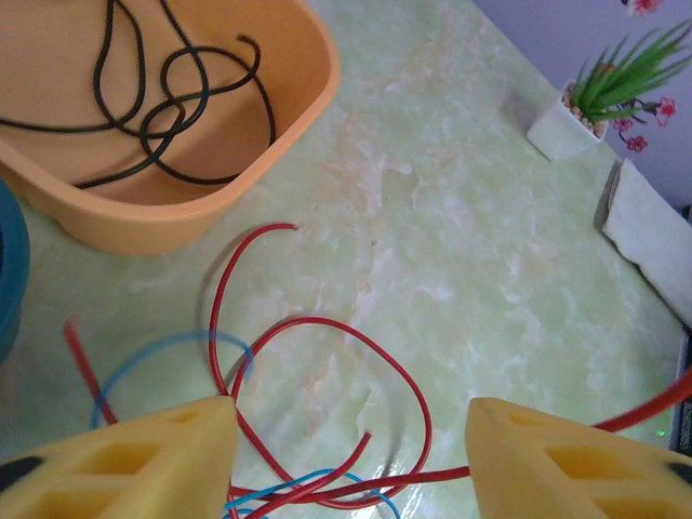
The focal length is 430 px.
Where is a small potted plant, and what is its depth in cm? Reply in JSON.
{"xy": [573, 124], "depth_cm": 35.6}
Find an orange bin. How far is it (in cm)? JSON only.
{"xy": [147, 213], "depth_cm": 14.4}
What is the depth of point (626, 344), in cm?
34.1
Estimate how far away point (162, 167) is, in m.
0.21
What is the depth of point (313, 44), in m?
0.23
